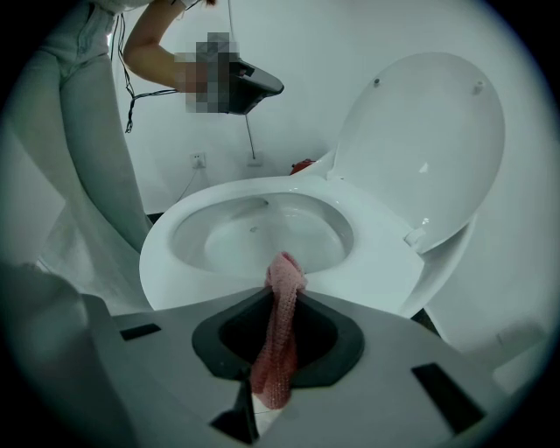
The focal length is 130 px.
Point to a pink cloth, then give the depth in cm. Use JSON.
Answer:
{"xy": [277, 346], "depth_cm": 8.0}

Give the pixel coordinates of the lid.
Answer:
(428, 140)

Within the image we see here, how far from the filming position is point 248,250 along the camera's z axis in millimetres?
346

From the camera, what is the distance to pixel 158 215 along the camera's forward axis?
0.794 metres

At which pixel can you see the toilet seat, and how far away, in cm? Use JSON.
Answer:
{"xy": [385, 262], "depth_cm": 13.8}

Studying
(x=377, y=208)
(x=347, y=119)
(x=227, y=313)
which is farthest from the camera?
(x=347, y=119)

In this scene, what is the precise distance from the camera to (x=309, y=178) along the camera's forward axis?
37.3cm

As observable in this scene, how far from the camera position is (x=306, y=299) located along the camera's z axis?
8.3 cm

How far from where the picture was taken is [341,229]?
0.931 ft

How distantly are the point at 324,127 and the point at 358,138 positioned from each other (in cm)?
63.2

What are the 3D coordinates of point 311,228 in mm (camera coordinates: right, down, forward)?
(92, 16, 374)

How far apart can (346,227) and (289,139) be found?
75.2 cm

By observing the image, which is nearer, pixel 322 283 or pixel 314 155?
pixel 322 283

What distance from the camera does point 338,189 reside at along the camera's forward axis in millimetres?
304

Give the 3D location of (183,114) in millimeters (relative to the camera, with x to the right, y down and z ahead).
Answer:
(-554, -628, 528)

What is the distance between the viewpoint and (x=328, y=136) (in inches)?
31.27

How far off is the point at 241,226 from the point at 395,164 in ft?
1.321

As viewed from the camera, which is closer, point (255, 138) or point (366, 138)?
point (366, 138)

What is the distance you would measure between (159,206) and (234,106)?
0.959 metres

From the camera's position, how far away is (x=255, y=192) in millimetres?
305
